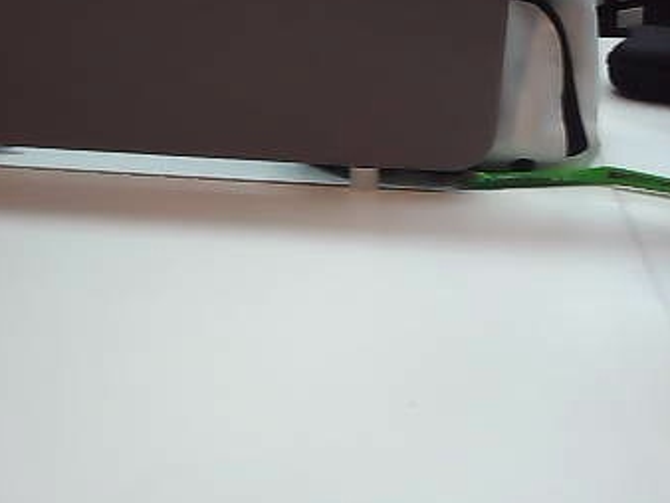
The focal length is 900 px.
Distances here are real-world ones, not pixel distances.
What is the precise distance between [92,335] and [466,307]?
8.53 inches

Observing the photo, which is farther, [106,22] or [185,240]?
[106,22]

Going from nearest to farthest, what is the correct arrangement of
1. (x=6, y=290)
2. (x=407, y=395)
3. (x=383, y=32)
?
1. (x=407, y=395)
2. (x=6, y=290)
3. (x=383, y=32)

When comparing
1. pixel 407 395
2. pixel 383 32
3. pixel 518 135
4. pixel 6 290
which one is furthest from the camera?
pixel 518 135

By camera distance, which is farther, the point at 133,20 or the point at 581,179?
the point at 581,179

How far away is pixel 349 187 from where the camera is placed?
0.727 meters

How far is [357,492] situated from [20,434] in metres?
0.159

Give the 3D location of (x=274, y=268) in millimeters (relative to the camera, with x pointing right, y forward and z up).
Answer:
(-39, 580, -11)

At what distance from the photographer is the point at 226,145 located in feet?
2.345

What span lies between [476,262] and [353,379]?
17.0 centimetres

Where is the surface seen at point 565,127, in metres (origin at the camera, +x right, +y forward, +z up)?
(0.189, 0.746, 0.101)

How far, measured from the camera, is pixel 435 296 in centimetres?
54.8

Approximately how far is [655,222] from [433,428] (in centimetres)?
32.6

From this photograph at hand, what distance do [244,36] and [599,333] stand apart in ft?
1.122

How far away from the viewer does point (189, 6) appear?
0.671m

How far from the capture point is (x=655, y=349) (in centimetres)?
49.3

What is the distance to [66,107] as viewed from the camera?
2.356ft

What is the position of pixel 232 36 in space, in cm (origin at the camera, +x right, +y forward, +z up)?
(-7.6, 67.7, 16.0)

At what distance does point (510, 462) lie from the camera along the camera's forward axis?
1.305 ft

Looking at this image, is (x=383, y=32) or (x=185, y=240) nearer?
(x=185, y=240)

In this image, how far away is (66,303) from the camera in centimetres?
53.1

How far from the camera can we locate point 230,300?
540mm

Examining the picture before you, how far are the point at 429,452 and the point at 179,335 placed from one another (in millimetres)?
166
